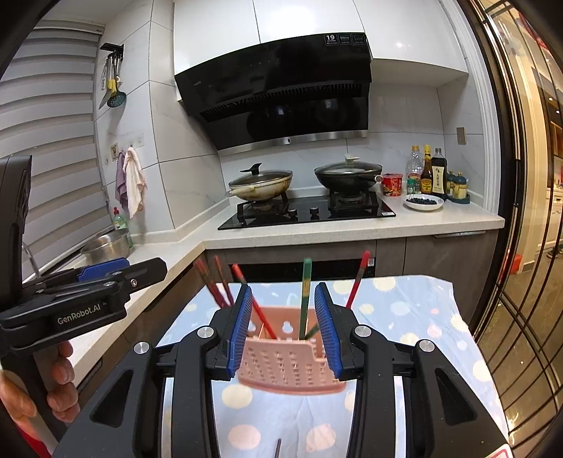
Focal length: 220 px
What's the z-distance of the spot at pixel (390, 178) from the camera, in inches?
Roughly 40.4 in from the viewpoint.
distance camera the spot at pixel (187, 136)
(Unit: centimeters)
Around 96.4 cm.
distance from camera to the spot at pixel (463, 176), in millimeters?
I'd estimate 861 mm.
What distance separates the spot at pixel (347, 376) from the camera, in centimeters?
6.6 cm from the camera.
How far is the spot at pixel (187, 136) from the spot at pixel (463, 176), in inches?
59.0 in
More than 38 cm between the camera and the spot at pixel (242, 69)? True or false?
True.
